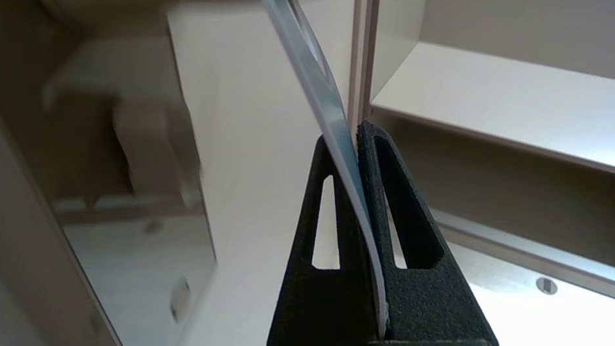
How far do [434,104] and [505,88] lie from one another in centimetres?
20.7

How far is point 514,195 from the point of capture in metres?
1.308

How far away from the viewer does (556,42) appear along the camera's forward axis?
3.811ft

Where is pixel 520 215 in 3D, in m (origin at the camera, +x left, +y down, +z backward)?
(-0.628, 0.125, -1.250)

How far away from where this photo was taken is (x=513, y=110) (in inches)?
42.31

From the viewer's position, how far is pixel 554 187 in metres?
1.309

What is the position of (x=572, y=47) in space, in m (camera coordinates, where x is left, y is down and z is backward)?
(-0.732, -0.348, -1.148)

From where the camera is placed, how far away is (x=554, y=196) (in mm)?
1283

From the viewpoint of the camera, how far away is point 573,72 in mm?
1177

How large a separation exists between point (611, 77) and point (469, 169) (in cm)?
47.5

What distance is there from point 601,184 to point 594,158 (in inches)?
18.38

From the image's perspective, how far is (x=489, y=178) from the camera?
4.524 ft

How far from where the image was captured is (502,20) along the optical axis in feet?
3.952

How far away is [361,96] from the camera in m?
1.073

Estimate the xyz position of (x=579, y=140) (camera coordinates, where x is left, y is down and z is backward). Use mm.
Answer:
(-628, -75, -967)

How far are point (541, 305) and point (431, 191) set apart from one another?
1.434 feet
